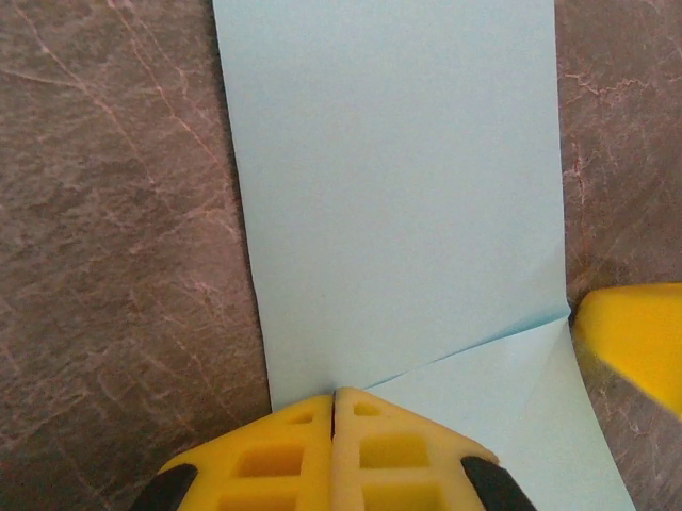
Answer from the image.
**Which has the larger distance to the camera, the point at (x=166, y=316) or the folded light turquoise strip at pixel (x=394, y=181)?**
The folded light turquoise strip at pixel (x=394, y=181).

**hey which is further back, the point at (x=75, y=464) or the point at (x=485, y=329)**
The point at (x=485, y=329).

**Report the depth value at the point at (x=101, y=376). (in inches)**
Approx. 2.8 inches.

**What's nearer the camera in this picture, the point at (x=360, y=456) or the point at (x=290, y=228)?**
The point at (x=360, y=456).

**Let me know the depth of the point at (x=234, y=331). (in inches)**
Approx. 3.2 inches.

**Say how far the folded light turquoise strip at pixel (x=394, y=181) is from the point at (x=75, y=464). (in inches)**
Approx. 3.2 inches.

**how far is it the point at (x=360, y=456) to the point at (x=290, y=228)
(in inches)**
Approx. 1.7 inches.

